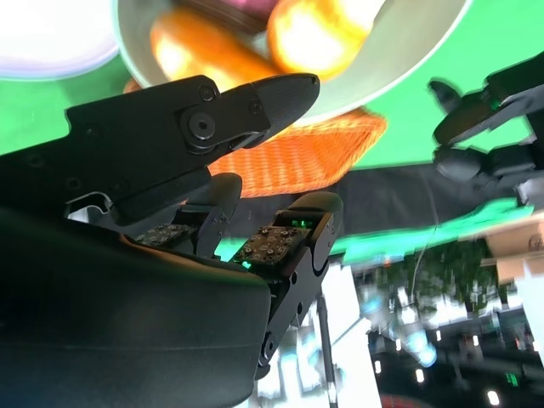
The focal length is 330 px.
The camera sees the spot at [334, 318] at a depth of 199.9 centimetres.
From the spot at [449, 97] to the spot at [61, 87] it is 36.0 centimetres.
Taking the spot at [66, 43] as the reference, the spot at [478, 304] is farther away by 361.9 centimetres.
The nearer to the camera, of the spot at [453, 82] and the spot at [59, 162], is the spot at [59, 162].
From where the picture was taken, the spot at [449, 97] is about 28.8 centimetres away.
